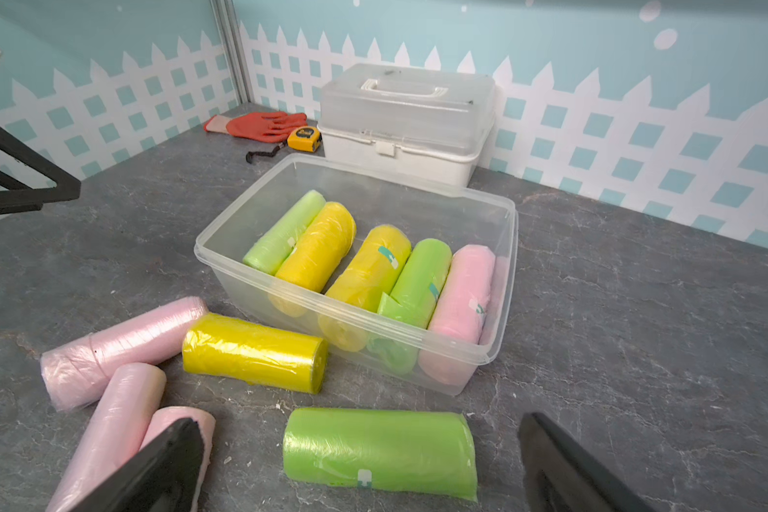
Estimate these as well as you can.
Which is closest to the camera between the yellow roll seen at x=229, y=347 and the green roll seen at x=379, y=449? The green roll is in front.
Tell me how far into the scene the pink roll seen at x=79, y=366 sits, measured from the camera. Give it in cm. 29.5 centimetres, roughly.
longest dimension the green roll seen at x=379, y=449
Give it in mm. I'd say 142 millimetres.
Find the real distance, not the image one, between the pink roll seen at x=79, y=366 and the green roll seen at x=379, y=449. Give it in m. About 0.274 metres apart.
